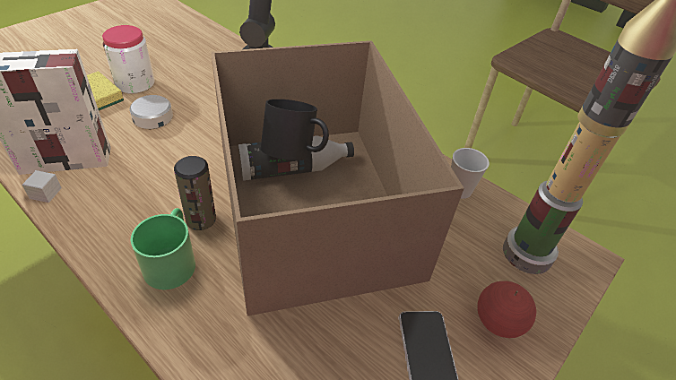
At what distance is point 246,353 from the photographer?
2.244ft

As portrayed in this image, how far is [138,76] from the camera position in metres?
1.063

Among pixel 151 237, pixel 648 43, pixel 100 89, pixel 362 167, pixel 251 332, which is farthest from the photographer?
pixel 100 89

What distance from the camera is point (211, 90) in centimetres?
112.3

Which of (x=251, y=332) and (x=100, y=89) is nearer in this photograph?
(x=251, y=332)

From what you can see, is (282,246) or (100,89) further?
(100,89)

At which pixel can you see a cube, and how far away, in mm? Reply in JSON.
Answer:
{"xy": [41, 186], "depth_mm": 822}

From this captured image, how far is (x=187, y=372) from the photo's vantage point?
2.161 ft

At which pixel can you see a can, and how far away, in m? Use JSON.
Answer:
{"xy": [195, 192], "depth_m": 0.759}

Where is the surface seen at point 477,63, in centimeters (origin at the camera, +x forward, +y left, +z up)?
(251.7, -73.7, 67.2)

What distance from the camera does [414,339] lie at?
0.711 m

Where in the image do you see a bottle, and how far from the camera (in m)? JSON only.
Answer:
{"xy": [277, 168], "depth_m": 0.891}

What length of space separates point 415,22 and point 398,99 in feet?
7.190

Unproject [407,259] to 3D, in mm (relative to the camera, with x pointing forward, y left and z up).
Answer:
(728, -105, -105)

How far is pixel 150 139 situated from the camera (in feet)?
3.237

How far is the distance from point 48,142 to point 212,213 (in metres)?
0.335

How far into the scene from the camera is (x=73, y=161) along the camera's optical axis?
2.937 feet

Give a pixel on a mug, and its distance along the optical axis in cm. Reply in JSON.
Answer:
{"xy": [163, 241], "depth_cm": 78.1}

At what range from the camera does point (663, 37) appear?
1.728ft

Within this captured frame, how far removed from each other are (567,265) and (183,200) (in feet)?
2.181

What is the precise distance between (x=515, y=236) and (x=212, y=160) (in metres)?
0.588
